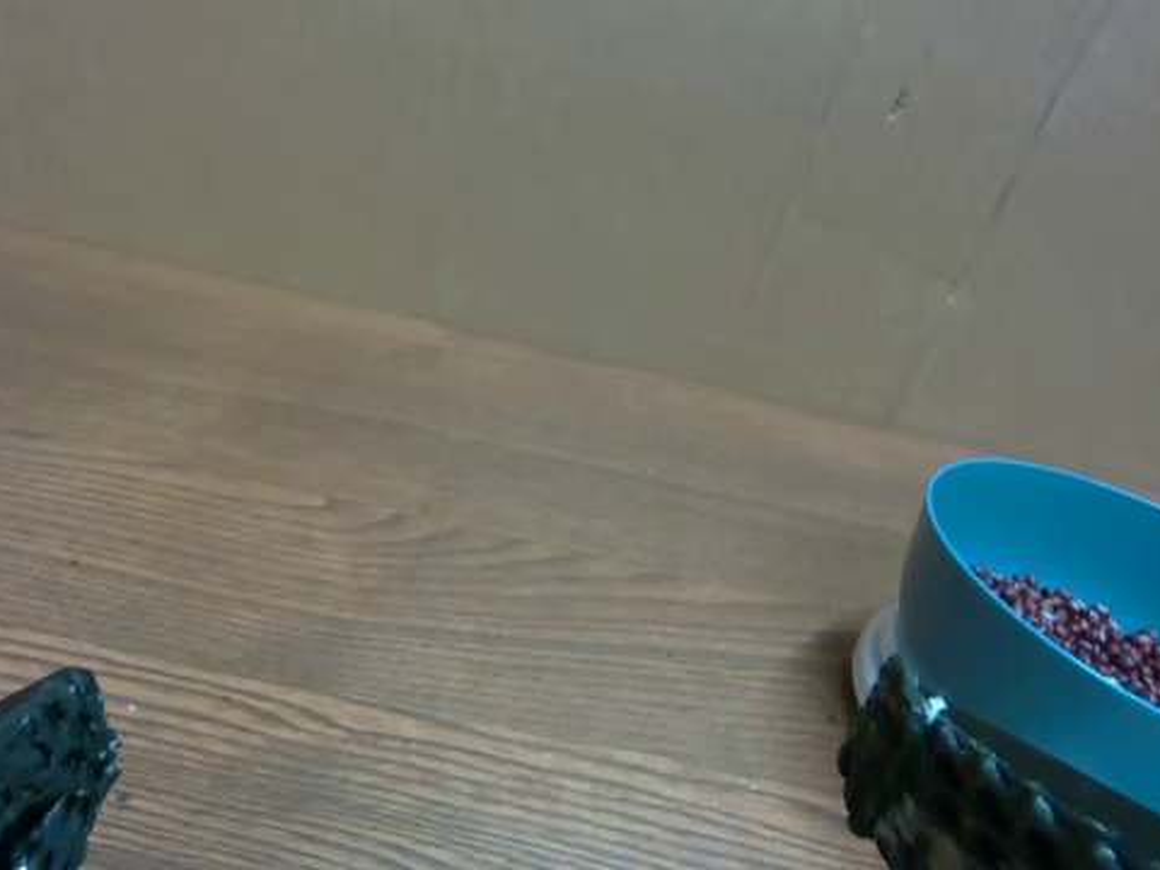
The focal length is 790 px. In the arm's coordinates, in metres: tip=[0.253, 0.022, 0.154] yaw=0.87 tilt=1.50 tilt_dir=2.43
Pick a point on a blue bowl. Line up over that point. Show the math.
Blue bowl: at (1021, 518)
Where the gripper would land: below the picture
Offset right in the picture ≈ 0.273 m
Offset up in the picture ≈ 0.234 m
Picture right, in the arm's axes = (cos(yaw), sin(yaw)) = (cos(0.87), sin(0.87)) = (0.645, 0.764)
Picture up, in the arm's axes = (-sin(yaw), cos(yaw)) = (-0.764, 0.645)
Move = offset right × picture right + offset up × picture up = 0.273 × (0.645, 0.764) + 0.234 × (-0.764, 0.645) = (-0.003, 0.360) m
New position = tip + move = (0.253, 0.022) + (-0.003, 0.360) = (0.250, 0.382) m
Distance to move = √((-0.003)² + 0.360²) = 0.360 m
Lined up to begin with (within 0.02 m)? 0.360 ≥ 0.02, so no
